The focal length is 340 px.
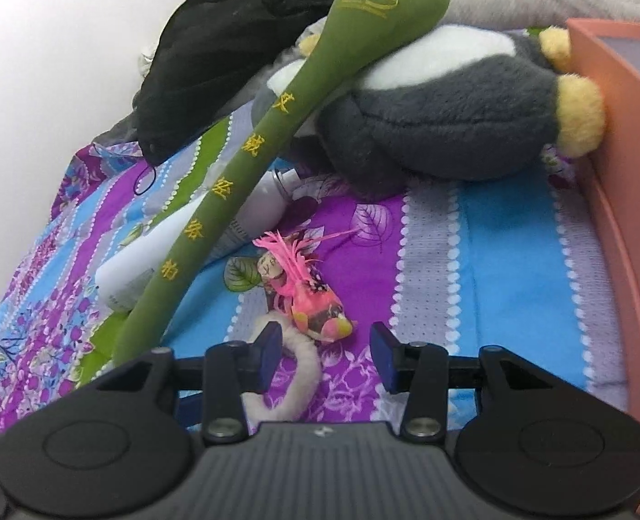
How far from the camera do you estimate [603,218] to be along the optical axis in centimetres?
15.7

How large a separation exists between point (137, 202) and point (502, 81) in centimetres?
47.8

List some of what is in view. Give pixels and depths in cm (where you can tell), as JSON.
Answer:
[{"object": "ring", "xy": [301, 377]}, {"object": "orange box", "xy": [630, 204]}, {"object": "doll", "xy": [306, 286], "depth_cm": 20.1}]

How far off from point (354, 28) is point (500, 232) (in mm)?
183

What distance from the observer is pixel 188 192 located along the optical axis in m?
0.411

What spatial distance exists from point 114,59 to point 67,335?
167.8 cm

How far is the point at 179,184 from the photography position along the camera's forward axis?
43.5 centimetres

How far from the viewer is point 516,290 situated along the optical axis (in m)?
0.181

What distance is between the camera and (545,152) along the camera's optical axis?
0.223 m

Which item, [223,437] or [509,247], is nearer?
[223,437]

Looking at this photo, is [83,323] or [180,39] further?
[180,39]

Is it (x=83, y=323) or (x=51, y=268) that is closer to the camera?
(x=83, y=323)

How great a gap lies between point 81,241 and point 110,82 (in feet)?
4.454

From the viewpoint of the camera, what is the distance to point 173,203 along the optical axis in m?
0.412

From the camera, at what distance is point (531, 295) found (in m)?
0.174

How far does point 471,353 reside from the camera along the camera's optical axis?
0.557 feet

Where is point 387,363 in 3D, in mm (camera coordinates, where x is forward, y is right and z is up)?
(110, 23, -35)

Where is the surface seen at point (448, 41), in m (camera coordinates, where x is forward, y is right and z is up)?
(0.191, 0.090, 0.153)
